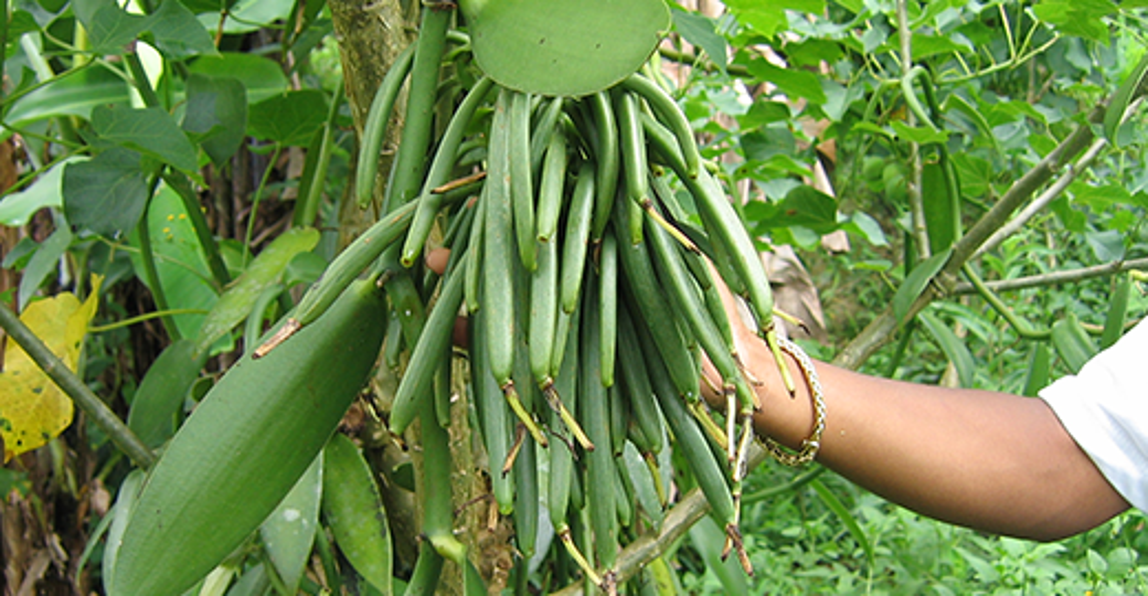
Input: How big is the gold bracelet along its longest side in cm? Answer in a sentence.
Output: I'd put the gold bracelet at 6.2 cm.
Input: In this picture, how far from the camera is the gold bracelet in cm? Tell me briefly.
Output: About 71.5 cm from the camera.
